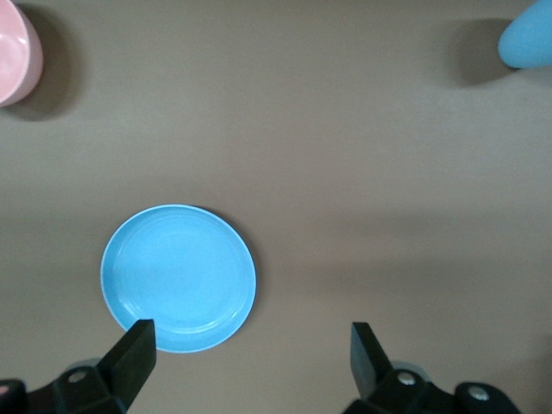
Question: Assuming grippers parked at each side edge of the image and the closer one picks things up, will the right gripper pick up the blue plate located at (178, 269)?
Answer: no

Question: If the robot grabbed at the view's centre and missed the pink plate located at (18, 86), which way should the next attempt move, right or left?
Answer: left

